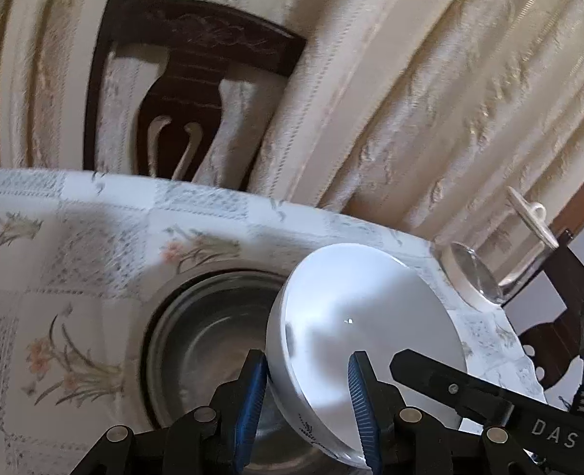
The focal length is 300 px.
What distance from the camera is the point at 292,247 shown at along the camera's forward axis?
32.5cm

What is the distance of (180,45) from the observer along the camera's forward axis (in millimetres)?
408

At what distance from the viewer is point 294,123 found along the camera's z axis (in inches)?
18.40

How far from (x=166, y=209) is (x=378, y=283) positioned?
215 millimetres

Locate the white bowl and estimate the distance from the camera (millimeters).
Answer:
[365, 340], 174 millimeters

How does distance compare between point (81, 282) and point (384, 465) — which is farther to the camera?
point (81, 282)

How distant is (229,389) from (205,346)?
0.299ft

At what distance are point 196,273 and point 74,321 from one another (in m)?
0.101

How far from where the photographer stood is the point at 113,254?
8.58 inches

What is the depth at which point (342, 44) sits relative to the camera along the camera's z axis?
1.258 ft

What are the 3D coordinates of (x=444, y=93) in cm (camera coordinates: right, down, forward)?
(35.9, -36.6, 59.5)

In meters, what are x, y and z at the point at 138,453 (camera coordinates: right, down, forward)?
(-0.045, 0.058, 0.059)

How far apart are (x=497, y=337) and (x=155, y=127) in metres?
0.719

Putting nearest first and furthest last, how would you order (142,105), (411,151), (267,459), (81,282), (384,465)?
(384,465)
(267,459)
(81,282)
(142,105)
(411,151)

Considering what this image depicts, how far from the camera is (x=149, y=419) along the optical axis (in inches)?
4.25

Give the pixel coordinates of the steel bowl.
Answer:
(204,355)

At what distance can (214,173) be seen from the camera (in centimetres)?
66.2

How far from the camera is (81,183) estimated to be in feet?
0.784

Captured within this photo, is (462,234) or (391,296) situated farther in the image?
(462,234)
